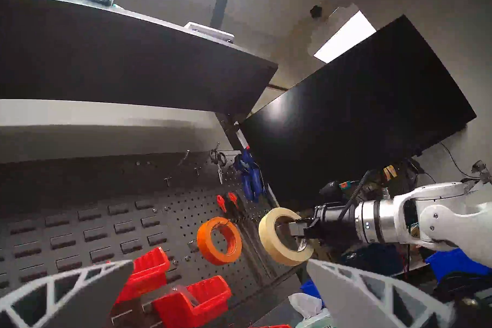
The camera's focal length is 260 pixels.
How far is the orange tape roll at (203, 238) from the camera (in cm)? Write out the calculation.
Actual size ≈ 11.8 cm
Edge pixels: (213, 217), (225, 264)
Size in pixels = sqrt((225 - 213)^2 + (264 - 217)^2) = 49 px
Distance from the camera = focal length * actual size / size in pixels = 260 * 11.8 / 49 = 62.6 cm
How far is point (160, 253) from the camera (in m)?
0.502
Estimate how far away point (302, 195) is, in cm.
80.9
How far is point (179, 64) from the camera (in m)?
0.749
